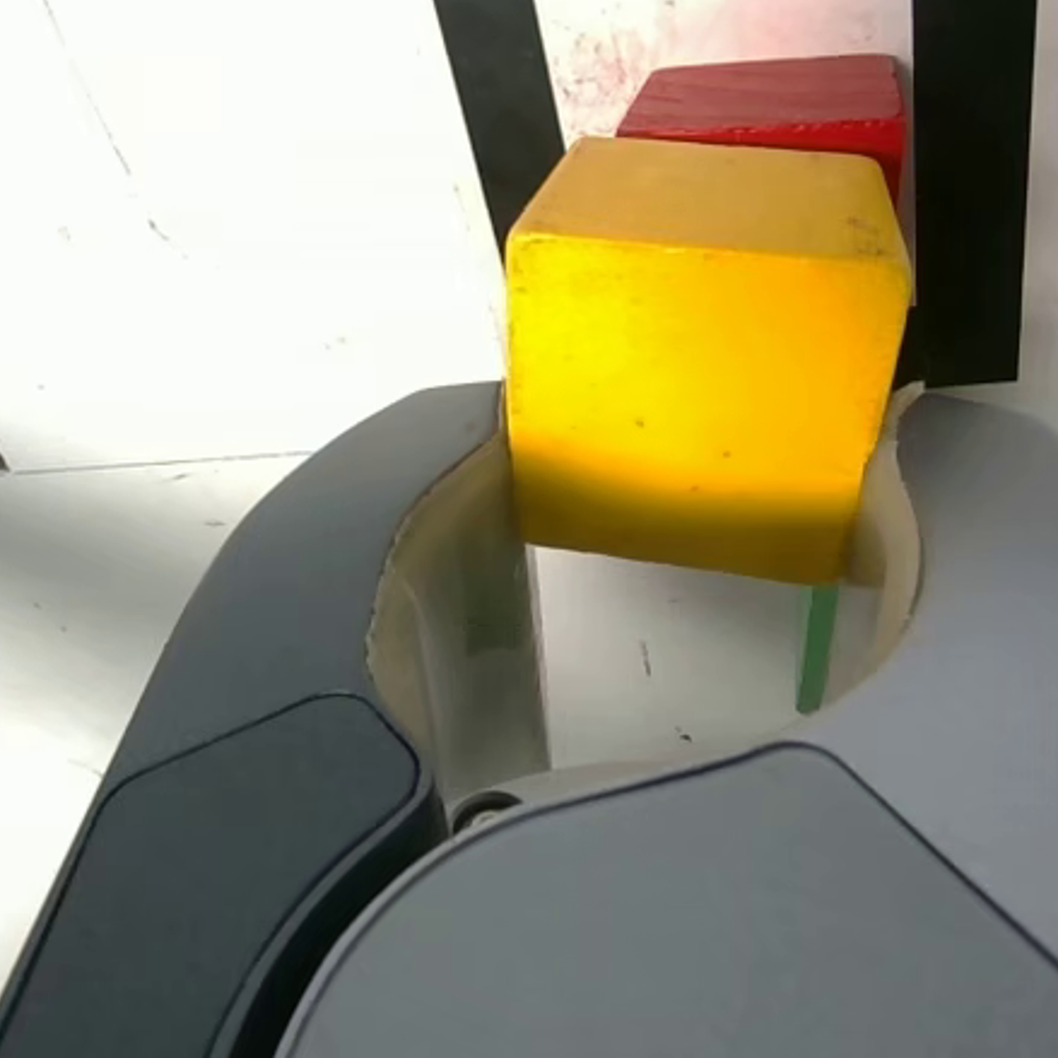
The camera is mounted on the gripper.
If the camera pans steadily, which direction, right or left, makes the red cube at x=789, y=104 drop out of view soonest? Left
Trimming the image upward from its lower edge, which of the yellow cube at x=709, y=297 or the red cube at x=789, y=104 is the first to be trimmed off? The yellow cube
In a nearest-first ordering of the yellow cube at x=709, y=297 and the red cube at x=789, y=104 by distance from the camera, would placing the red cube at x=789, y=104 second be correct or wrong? Correct
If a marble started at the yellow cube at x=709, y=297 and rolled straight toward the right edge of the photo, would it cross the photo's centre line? No
